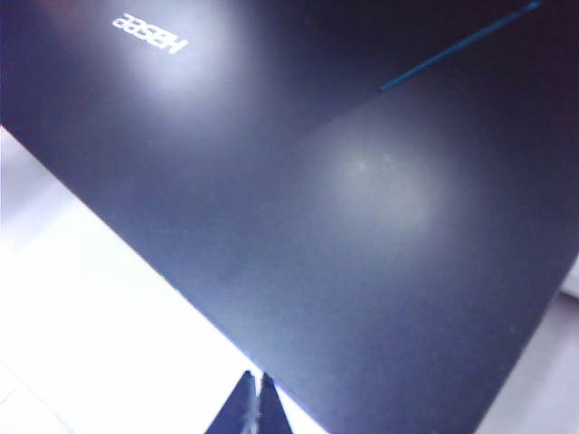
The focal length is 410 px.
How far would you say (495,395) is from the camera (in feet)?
0.285

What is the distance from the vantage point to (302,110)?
145mm

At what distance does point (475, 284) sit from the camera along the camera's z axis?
10.1cm

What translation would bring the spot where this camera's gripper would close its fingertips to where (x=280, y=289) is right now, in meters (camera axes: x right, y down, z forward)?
(0.005, -0.018, 0.012)

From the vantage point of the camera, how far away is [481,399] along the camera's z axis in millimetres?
87

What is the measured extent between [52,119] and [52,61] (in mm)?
42

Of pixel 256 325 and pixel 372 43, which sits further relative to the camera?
pixel 372 43

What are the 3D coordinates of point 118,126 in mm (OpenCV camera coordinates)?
(-66, -33, 154)

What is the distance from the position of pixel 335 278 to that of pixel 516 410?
7.1cm

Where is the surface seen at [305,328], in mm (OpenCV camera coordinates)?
(3, 28, 101)

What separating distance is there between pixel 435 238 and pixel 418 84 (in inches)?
2.44

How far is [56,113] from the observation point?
165 mm

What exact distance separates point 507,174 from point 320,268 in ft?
0.198

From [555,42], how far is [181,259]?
0.484 feet

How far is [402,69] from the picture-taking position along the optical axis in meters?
0.149

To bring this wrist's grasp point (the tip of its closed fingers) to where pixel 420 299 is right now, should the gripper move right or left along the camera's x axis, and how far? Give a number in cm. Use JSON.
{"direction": "right", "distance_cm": 4.0}

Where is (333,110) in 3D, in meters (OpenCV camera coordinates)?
(0.013, -0.036, 0.142)

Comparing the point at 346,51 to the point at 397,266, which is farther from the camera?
the point at 346,51

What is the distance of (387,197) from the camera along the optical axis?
4.69 inches

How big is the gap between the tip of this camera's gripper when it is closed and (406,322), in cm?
3.8

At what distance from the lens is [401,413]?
0.088 m

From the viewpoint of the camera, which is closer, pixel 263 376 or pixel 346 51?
pixel 263 376

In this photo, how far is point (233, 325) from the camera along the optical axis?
0.104 metres

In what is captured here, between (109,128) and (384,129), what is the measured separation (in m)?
0.100
